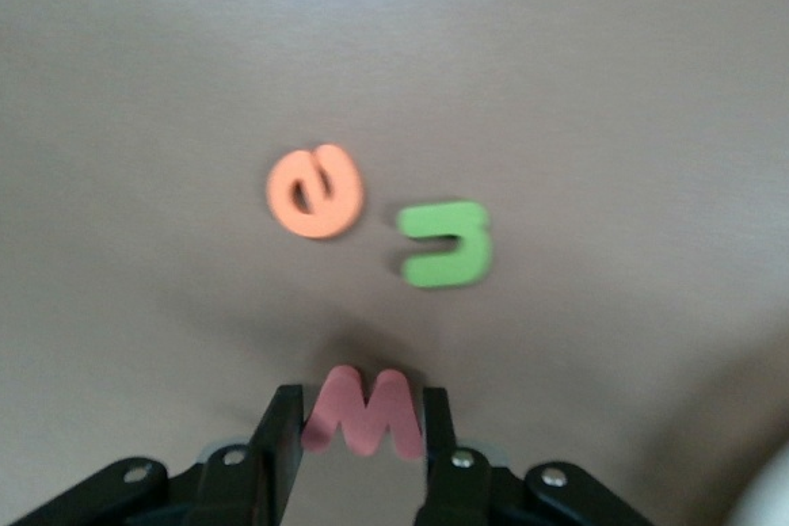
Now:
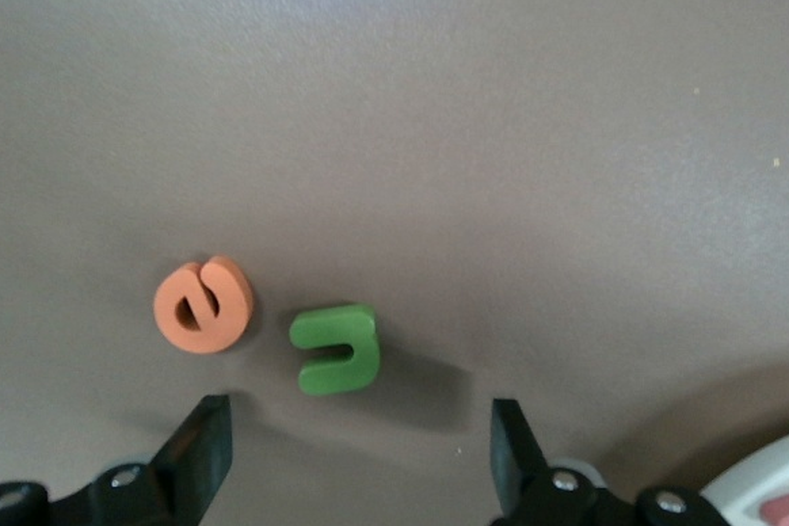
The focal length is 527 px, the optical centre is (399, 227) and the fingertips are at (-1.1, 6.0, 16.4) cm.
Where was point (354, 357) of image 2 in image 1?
[464, 249]
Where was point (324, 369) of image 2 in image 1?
[432, 261]
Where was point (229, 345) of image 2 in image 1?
[339, 230]
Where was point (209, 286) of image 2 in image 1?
[322, 168]
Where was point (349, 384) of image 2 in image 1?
[457, 277]
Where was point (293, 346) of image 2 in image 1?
[401, 234]
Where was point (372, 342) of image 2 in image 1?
[483, 233]
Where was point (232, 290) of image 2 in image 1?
[345, 173]
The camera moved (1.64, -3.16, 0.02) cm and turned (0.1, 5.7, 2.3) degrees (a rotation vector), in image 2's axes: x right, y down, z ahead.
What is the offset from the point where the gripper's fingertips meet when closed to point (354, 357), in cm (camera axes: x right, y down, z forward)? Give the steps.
Match in image 1: (464, 249)
Lens distortion: small
With the camera's turn undone = (464, 249) rotated by (-0.1, -5.7, -2.3) degrees = (412, 248)
Shift in y = 248 - 357 = -109 px
Pixels from centre = 248 - 227 = 21 px
Depth = (focal length · move down - pixels from centre · move ahead) / shift = (527 · (-3.16) - 21 · 0.02) / (-109) = (-1665.32 - 0.42) / (-109) = -1665.74 / (-109) = 15.3 cm
Right of the camera = (x - centre x) · depth / focal length = (354 - 399) · 15.3 / 527 = -1.3 cm
Down from the camera = (y - centre y) · depth / focal length = (357 - 227) · 15.3 / 527 = 3.8 cm
From the fingertips = (right, down, depth) - fingertips = (-1.3, 3.8, 15.3) - (-1.1, 6.0, 16.4) = (-0.2, -2.2, -1.1) cm
If I closed now, would that point be between the fingertips? no
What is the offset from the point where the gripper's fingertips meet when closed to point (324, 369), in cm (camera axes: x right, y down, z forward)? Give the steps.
Match in image 1: (432, 261)
Lens distortion: small
With the camera's turn undone = (432, 261) rotated by (-0.1, -5.7, -2.3) degrees = (381, 262)
Shift in y = 262 - 369 = -107 px
Pixels from centre = 262 - 227 = 35 px
Depth = (focal length · move down - pixels from centre · move ahead) / shift = (527 · (-3.16) - 35 · 0.02) / (-107) = (-1665.32 - 0.7) / (-107) = -1666.02 / (-107) = 15.6 cm
Right of the camera = (x - centre x) · depth / focal length = (324 - 399) · 15.6 / 527 = -2.2 cm
Down from the camera = (y - centre y) · depth / focal length = (369 - 227) · 15.6 / 527 = 4.2 cm
From the fingertips = (right, down, depth) - fingertips = (-2.2, 4.2, 15.6) - (-1.1, 6.0, 16.4) = (-1.1, -1.8, -0.8) cm
If I closed now, would that point be between the fingertips? no
